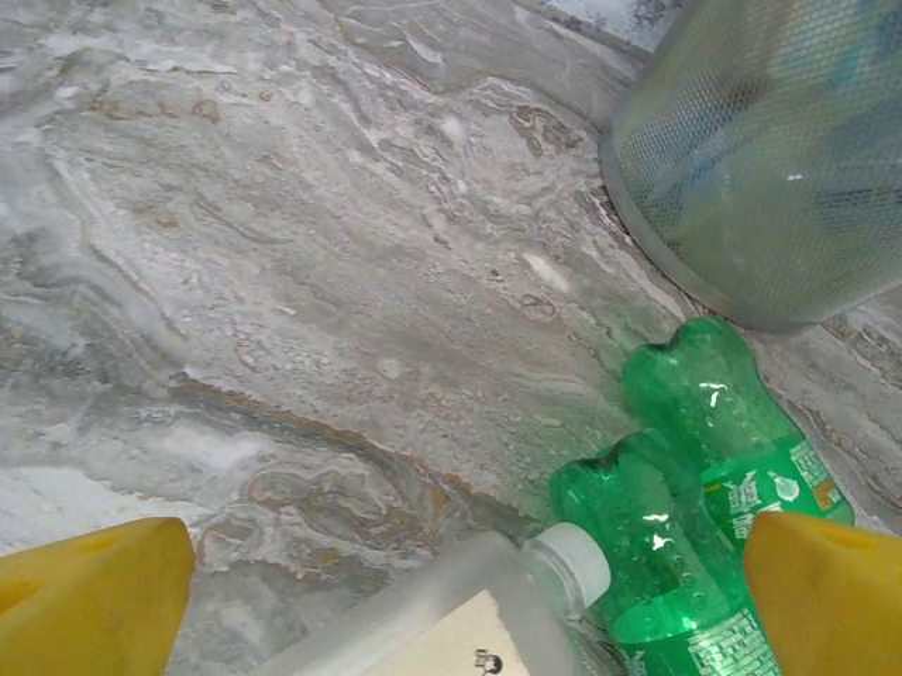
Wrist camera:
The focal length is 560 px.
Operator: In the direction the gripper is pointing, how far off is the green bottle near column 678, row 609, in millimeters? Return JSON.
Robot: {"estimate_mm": 66}
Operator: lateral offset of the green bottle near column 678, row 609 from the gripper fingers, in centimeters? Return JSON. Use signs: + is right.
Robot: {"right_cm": 7.6}
